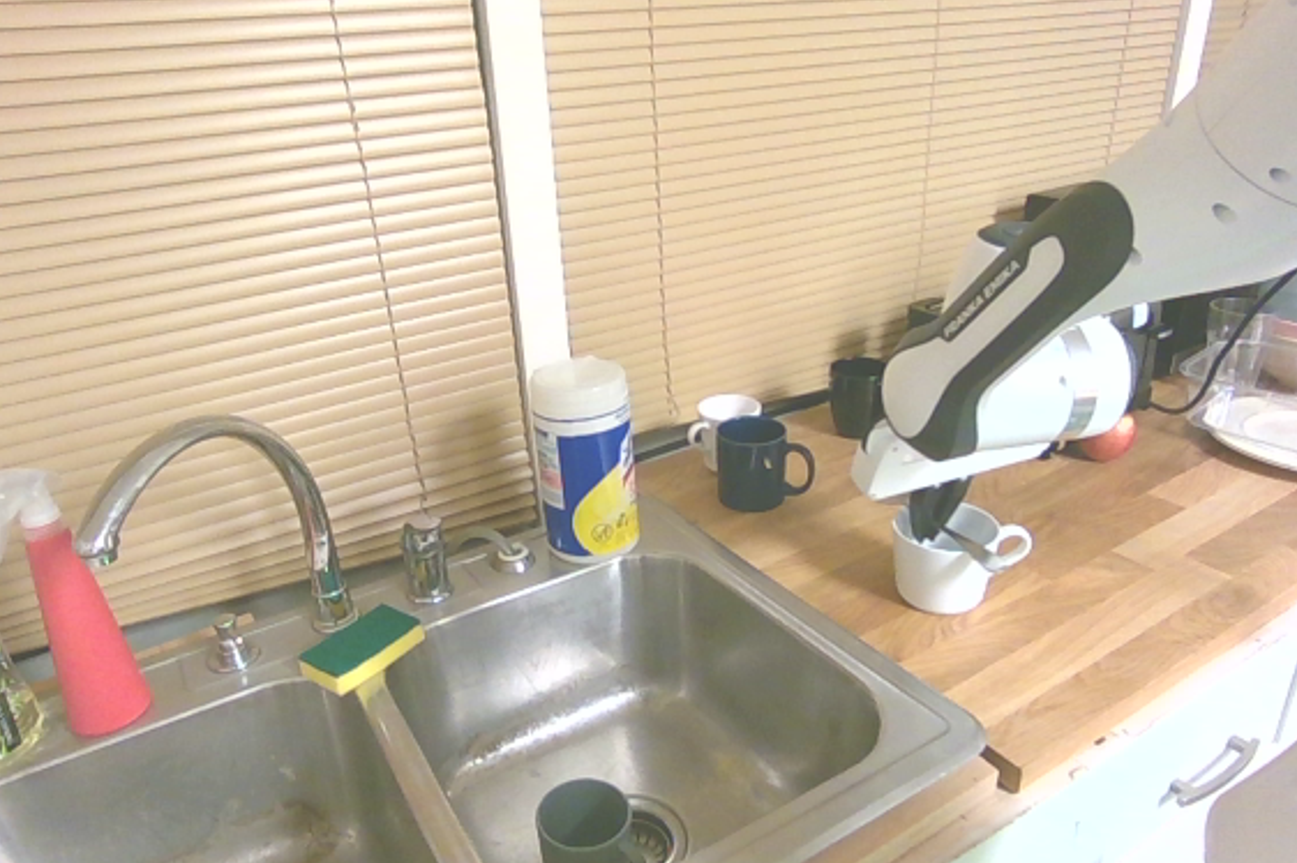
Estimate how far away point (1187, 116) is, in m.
0.48
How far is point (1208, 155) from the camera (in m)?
0.47
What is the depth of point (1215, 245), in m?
0.48
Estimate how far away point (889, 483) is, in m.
0.83
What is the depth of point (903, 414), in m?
0.67
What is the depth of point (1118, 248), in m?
0.50
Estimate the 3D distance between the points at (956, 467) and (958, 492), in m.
0.05
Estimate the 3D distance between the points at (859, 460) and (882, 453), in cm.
3.1
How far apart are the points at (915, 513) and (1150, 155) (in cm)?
47.8
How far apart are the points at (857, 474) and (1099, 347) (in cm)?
24.2
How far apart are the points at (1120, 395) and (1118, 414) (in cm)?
1.6
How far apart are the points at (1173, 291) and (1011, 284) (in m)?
0.09
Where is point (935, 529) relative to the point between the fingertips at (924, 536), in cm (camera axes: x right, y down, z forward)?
0.7, -0.9, -1.5
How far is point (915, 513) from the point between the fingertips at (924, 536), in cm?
3.9
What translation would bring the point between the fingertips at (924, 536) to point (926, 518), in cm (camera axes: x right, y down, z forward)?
-1.1, -2.3, -3.9
